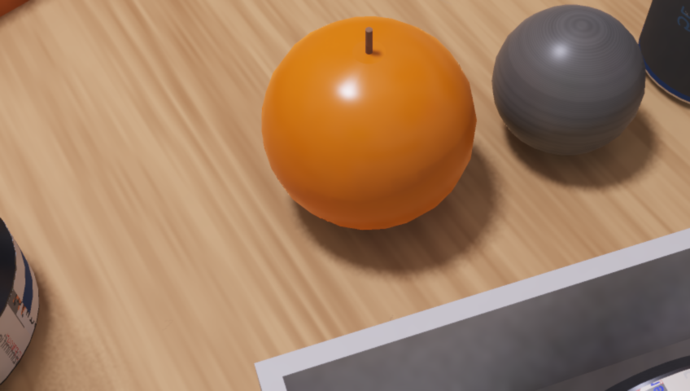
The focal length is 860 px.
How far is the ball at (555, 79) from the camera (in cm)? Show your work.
Physical size ≈ 5.7 cm
Edge pixels: (491, 79), (644, 79)
Apparent size = 644 − 491 = 153 px
Distance = focal length × physical size / apparent size = 860 × 5.7 / 153 = 32.0 cm
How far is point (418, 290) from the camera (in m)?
0.321
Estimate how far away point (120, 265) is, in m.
0.330
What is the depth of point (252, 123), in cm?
37.2
